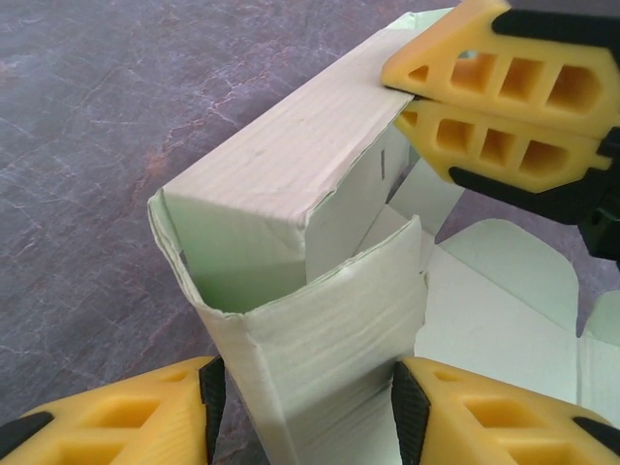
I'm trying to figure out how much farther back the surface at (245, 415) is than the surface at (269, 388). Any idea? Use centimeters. 7.7
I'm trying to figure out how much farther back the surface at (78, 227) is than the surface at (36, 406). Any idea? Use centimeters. 4.2
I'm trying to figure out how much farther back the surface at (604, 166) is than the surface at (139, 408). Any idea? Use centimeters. 2.6
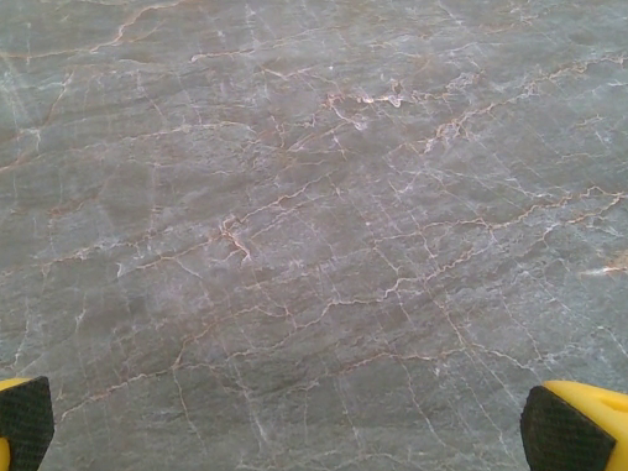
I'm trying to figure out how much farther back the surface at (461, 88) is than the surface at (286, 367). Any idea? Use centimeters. 8.5
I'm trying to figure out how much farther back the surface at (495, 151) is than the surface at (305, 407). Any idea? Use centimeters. 6.8
